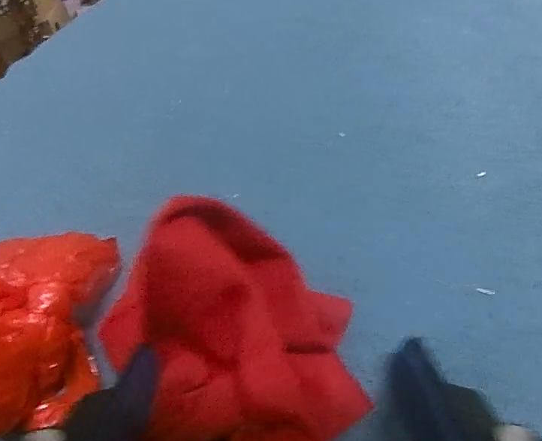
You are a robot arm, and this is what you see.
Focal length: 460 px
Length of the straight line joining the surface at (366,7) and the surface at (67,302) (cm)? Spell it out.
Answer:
Twenty-four centimetres
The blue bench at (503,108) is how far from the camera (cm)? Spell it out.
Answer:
Eighteen centimetres
